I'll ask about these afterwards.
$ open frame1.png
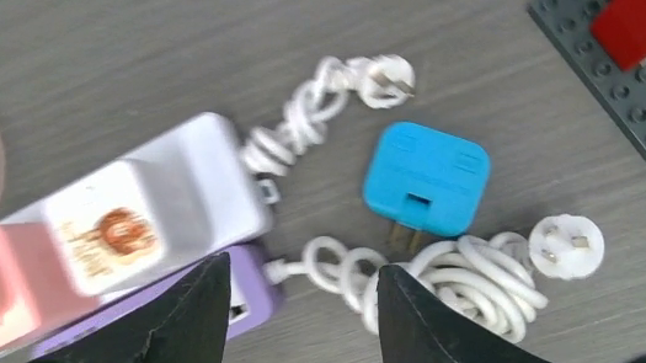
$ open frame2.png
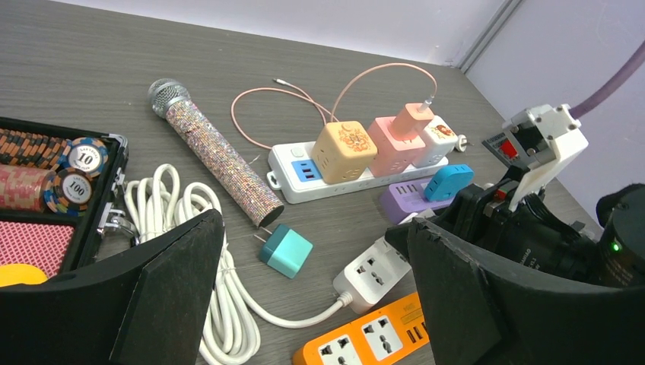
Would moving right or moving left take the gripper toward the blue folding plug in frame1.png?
Right.

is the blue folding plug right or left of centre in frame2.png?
Right.

